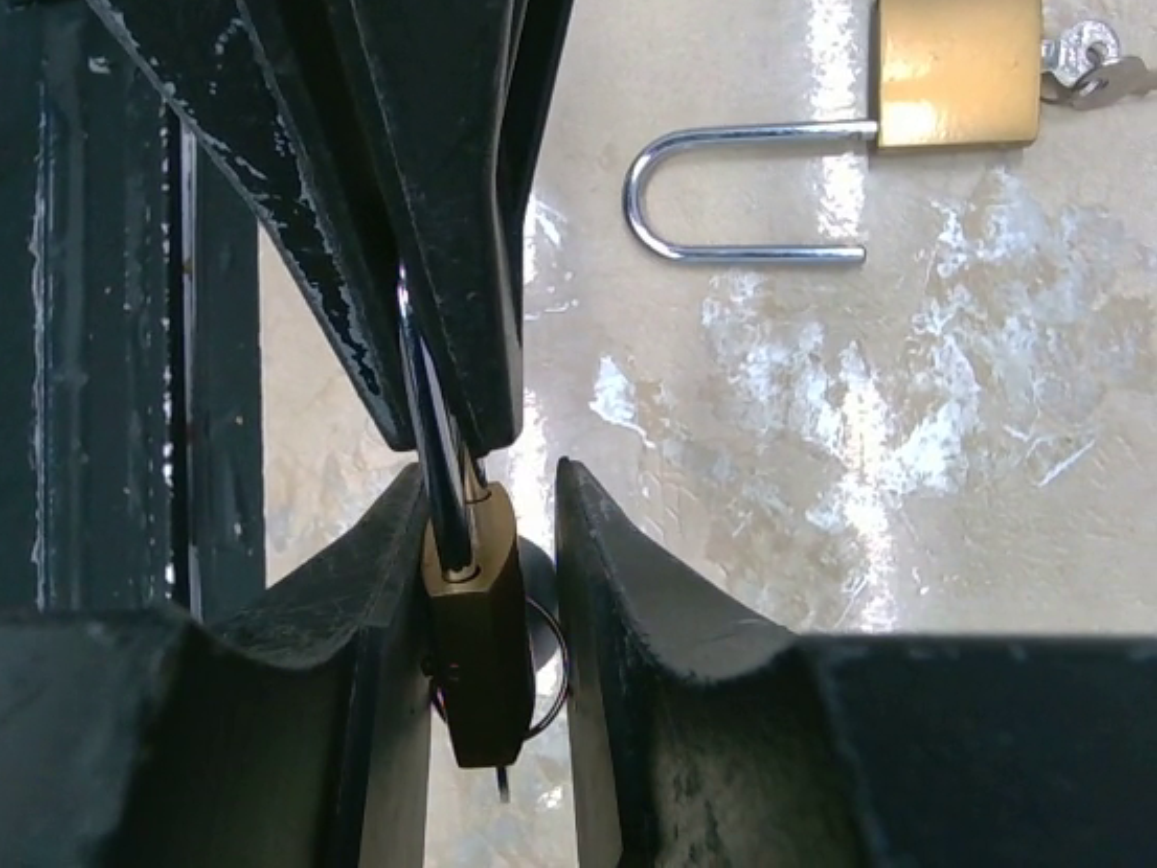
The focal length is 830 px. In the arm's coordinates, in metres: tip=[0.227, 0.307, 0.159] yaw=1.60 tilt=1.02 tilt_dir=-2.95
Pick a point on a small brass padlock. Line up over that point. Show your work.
Small brass padlock: pixel (473, 651)
Where the gripper would land: (610, 479)
Error right in the image ≈ 0.010 m (measured in the arm's xy plane; from this camera angle, the point appears left of the landing spot)
Error up in the image ≈ -0.021 m
Image right, in the arm's axes = (cos(yaw), sin(yaw)) = (cos(1.60), sin(1.60)) = (-0.029, 1.000)
Image up, in the arm's axes = (-sin(yaw), cos(yaw)) = (-1.000, -0.029)
Move = error right × image right + error up × image up = 0.010 × (-0.029, 1.000) + (-0.021) × (-1.000, -0.029) = (0.021, 0.011) m
New position = tip + move = (0.227, 0.307) + (0.021, 0.011) = (0.248, 0.318) m
Distance to move = √(0.021² + 0.011²) = 0.024 m
Lined up before the move (within 0.02 m)? 0.024 ≥ 0.02, so no
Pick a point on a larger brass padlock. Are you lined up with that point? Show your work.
Larger brass padlock: pixel (953, 57)
Where the gripper would land: (610, 479)
Error right in the image ≈ 0.110 m
Error up in the image ≈ 0.127 m
Image right, in the arm's axes = (cos(yaw), sin(yaw)) = (cos(1.60), sin(1.60)) = (-0.029, 1.000)
Image up, in the arm's axes = (-sin(yaw), cos(yaw)) = (-1.000, -0.029)
Move = error right × image right + error up × image up = 0.110 × (-0.029, 1.000) + 0.127 × (-1.000, -0.029) = (-0.130, 0.106) m
New position = tip + move = (0.227, 0.307) + (-0.130, 0.106) = (0.097, 0.413) m
Distance to move = √((-0.130)² + 0.106²) = 0.168 m
Lined up (within 0.02 m)? 0.168 ≥ 0.02, so no
